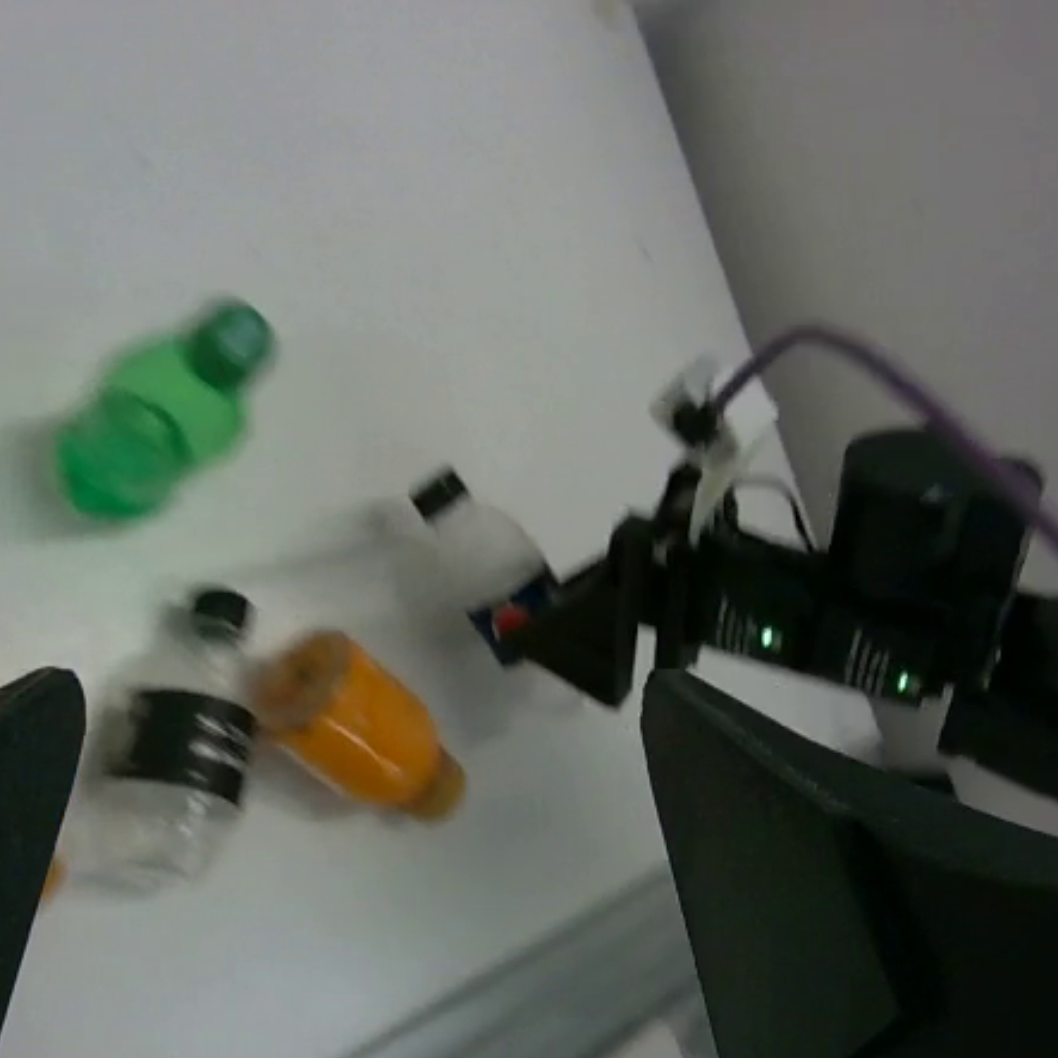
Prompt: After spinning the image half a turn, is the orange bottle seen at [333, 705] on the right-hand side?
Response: yes

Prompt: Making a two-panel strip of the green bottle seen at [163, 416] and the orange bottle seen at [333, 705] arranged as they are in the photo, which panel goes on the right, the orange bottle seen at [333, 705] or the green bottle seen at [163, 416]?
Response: the orange bottle

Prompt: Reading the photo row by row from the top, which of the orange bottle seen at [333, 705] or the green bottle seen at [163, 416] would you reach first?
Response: the green bottle

